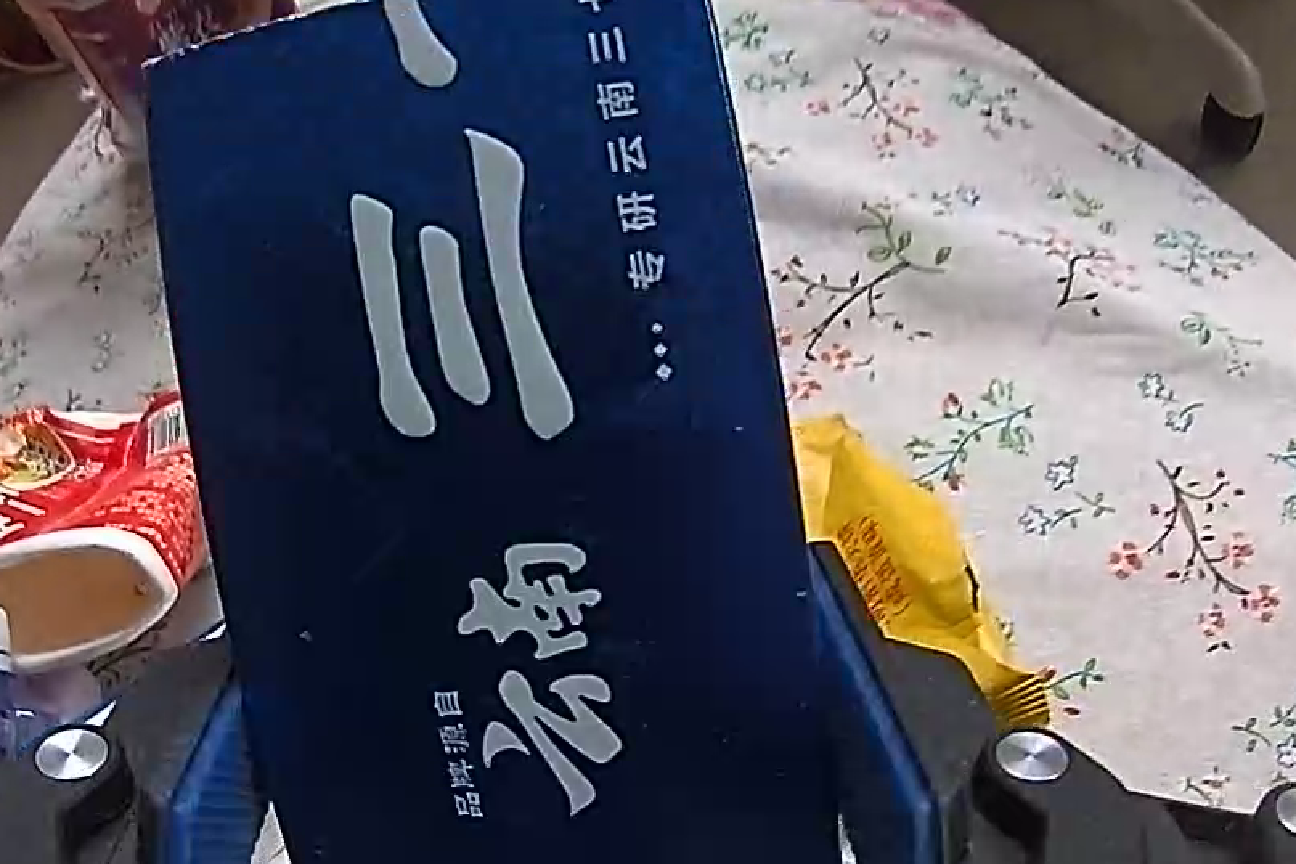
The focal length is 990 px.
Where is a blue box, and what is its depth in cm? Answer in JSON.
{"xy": [456, 224], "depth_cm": 8.7}
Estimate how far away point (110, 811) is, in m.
0.070
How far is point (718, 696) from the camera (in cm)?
9.0
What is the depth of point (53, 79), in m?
1.165
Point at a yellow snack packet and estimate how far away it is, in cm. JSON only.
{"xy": [893, 535], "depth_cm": 23.2}
